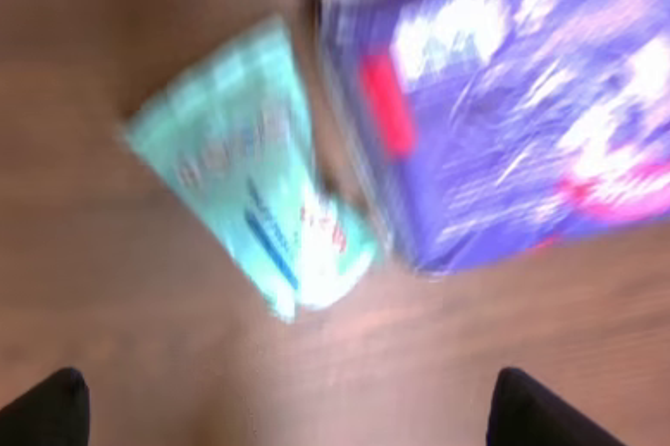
Query: Identify whether the purple pack is left or right of the gripper in the image.
Result: Right.
Query: What's the sideways correction so the jaws line up with the teal packet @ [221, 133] in millimeters?
Result: 26 mm left.
Query: Report the distance the purple pack lies ahead of the fingertips along the gripper's heading. In millimeters, please.
Result: 134 mm.
Query: From the fingertips, how far forward (along the gripper axis) is the teal packet in millimeters?
Result: 173 mm.
